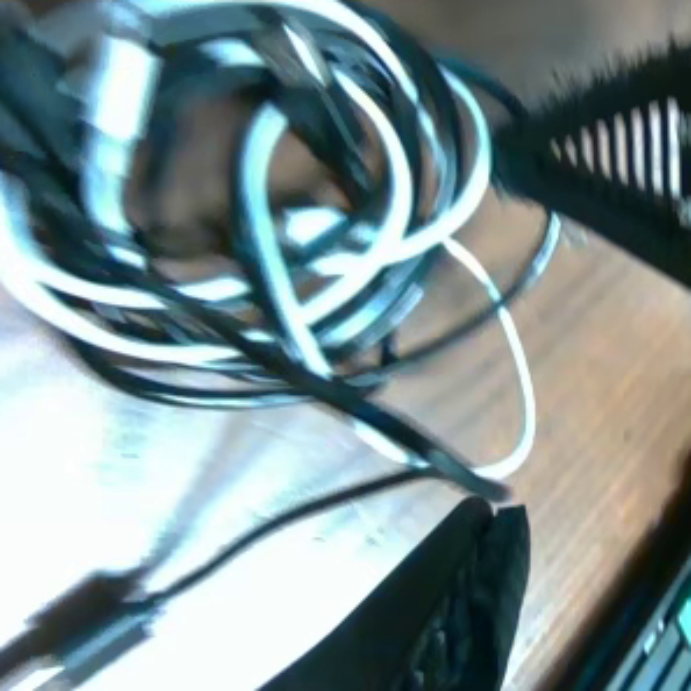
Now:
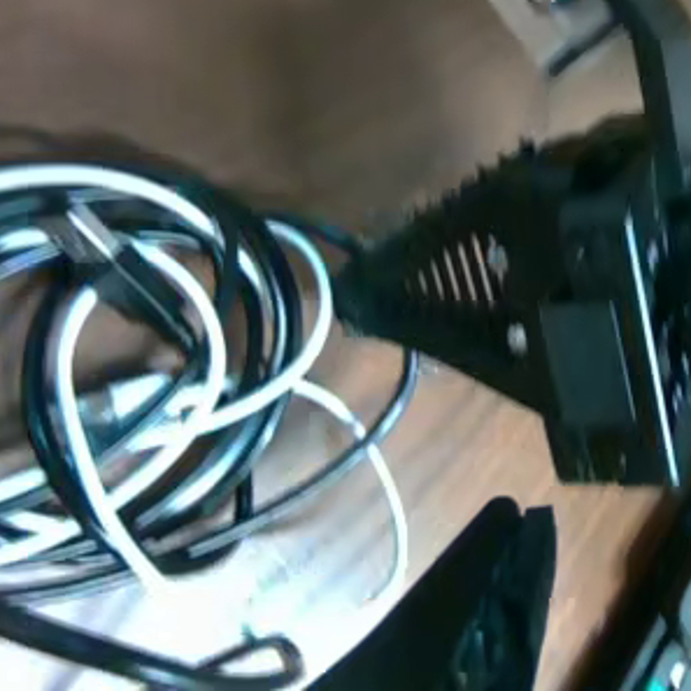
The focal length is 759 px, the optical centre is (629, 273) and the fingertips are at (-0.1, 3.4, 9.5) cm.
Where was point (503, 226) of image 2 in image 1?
out of view
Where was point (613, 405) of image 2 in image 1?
out of view
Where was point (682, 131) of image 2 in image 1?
out of view
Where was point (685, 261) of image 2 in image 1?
out of view
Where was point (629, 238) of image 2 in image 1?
out of view
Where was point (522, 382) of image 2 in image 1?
[680, 257]
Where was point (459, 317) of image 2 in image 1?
[624, 187]
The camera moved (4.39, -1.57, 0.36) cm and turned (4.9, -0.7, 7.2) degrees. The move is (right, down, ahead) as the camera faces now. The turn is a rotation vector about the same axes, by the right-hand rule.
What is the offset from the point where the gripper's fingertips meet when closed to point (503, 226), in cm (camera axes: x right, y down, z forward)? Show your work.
Same point in image 1: out of view, so can't triangulate
Depth by eye ~ 16.8 cm
Right of the camera = (x - centre x) * depth / focal length = (503 - 629) * 16.8 / 759 = -2.8 cm
Down from the camera = (y - centre y) * depth / focal length = (226 - 273) * 16.8 / 759 = -1.0 cm
Offset = (right, down, depth) - fingertips = (-2.8, -1.0, 16.8) - (-0.1, 3.4, 9.5) = (-2.7, -4.4, 7.3) cm
Is that point where the fingertips would close? no
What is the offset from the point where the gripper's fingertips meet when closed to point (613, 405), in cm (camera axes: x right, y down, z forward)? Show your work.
Same point in image 1: out of view, so can't triangulate
Depth by eye ~ 15.1 cm
Right of the camera = (x - centre x) * depth / focal length = (613 - 629) * 15.1 / 759 = -0.3 cm
Down from the camera = (y - centre y) * depth / focal length = (405 - 273) * 15.1 / 759 = 2.6 cm
Offset = (right, down, depth) - fingertips = (-0.3, 2.6, 15.1) - (-0.1, 3.4, 9.5) = (-0.2, -0.8, 5.6) cm
Is that point where the fingertips would close? no
